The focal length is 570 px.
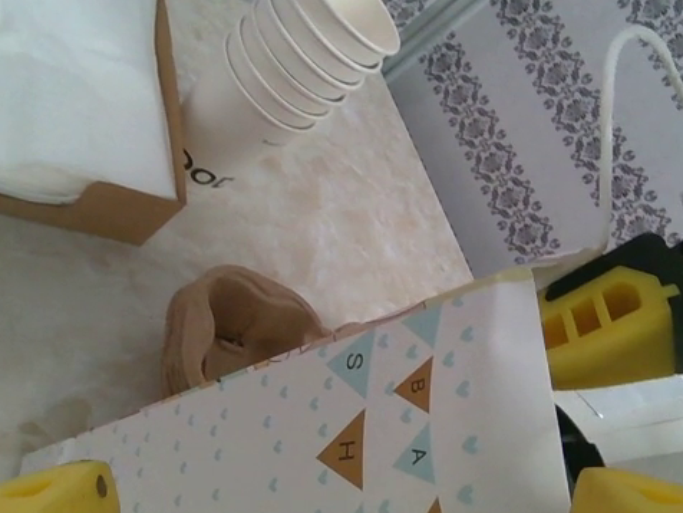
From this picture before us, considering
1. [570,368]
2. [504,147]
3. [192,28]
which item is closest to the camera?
[570,368]

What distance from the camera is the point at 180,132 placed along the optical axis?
1.292 ft

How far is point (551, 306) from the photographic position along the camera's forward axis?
0.18 meters

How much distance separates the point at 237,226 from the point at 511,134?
49.9cm

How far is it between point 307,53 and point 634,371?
0.852ft

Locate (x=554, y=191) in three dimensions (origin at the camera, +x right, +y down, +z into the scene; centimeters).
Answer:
(29.4, -8.8, 78.2)

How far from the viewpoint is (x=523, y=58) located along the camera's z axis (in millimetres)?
810

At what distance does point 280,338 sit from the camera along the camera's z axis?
0.39 meters

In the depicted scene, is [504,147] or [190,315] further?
[504,147]

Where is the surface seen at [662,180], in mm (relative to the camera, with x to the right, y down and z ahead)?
(397, -94, 700)

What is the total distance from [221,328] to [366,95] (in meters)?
0.52

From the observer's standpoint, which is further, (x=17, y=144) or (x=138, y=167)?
(x=138, y=167)

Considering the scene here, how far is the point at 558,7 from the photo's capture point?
0.78 metres

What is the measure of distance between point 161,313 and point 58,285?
6.9 centimetres

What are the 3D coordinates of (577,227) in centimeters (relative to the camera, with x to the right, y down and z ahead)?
(31.8, -3.8, 76.2)

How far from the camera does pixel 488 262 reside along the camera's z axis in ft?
2.75

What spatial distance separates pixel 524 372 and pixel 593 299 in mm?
78

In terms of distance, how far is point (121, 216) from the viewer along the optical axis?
35.9 centimetres

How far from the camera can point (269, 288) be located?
14.33 inches

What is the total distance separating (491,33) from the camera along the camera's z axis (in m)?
0.84

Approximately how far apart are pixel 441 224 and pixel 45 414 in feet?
1.91

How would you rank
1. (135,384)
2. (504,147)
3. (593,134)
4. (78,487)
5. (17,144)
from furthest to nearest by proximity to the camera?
(504,147) > (593,134) > (135,384) > (17,144) > (78,487)

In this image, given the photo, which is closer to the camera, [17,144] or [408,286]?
[17,144]
